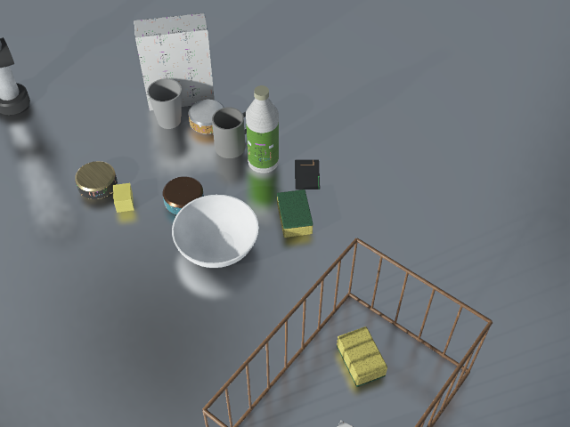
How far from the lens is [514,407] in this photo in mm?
1325

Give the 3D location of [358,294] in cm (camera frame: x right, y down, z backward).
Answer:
(14.3, 15.9, -146.4)

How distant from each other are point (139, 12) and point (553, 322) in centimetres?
129.0

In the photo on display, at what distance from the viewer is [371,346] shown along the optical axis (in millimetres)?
1356

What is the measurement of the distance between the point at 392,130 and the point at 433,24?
407 millimetres

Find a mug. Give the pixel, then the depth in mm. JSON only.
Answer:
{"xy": [229, 138], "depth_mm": 1626}

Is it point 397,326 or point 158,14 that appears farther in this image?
point 158,14

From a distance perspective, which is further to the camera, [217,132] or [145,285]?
[217,132]

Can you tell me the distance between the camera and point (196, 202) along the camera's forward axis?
1.53 m

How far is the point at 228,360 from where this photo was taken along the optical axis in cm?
137.8

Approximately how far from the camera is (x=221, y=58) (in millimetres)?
1881

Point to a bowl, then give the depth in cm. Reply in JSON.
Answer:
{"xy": [215, 230], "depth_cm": 155.2}

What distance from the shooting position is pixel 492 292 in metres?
1.47

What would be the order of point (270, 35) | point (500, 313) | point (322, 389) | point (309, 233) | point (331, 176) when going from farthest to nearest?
point (270, 35) > point (331, 176) > point (309, 233) > point (500, 313) > point (322, 389)

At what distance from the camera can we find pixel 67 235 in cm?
154.8

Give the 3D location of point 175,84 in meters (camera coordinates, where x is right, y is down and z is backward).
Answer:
(-0.246, -0.292, -1.692)

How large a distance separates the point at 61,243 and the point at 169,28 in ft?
1.68

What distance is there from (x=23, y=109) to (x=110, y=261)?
498mm

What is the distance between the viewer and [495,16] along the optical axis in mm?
1986
